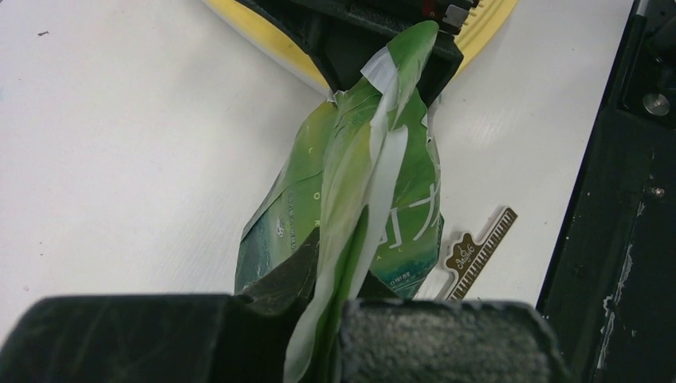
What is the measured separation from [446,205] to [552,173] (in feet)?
0.42

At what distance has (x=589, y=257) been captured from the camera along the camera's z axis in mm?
358

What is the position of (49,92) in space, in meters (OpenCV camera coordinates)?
(-0.327, -0.114, 0.381)

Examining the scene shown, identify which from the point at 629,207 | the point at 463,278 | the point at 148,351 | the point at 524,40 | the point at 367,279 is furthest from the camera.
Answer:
the point at 524,40

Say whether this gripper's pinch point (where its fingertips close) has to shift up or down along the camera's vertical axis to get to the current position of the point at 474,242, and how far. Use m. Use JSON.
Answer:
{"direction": "down", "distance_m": 0.032}

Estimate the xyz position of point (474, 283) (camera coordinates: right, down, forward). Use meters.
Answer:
(0.133, 0.089, 0.348)

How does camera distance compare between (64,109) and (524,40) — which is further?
(524,40)

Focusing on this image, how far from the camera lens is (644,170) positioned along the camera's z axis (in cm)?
38.3

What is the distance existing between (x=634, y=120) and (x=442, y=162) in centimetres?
23.7

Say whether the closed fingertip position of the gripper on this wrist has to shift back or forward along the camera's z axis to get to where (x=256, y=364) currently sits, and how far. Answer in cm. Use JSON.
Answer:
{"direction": "back", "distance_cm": 10.4}

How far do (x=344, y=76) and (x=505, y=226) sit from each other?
0.27 meters

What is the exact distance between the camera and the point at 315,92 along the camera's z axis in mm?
394

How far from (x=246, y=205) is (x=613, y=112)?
0.43m

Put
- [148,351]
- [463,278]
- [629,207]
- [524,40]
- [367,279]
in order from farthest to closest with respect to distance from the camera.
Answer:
1. [524,40]
2. [629,207]
3. [463,278]
4. [367,279]
5. [148,351]

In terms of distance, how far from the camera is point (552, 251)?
360 millimetres

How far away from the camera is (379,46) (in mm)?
154

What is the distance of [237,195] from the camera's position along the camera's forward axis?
0.36 meters

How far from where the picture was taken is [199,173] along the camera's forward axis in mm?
366

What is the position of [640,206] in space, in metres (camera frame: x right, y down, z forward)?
(0.324, 0.012, 0.372)

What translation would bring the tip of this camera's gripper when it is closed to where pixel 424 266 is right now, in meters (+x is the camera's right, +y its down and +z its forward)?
(0.057, 0.029, 0.073)

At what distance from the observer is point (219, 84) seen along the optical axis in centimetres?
39.3

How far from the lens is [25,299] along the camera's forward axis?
329 millimetres

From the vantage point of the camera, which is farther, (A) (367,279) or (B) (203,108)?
(B) (203,108)

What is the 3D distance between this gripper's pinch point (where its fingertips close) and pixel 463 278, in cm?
24.1

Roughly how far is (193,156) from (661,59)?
55.5cm

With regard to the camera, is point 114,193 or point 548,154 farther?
point 548,154

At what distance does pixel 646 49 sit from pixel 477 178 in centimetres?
27.9
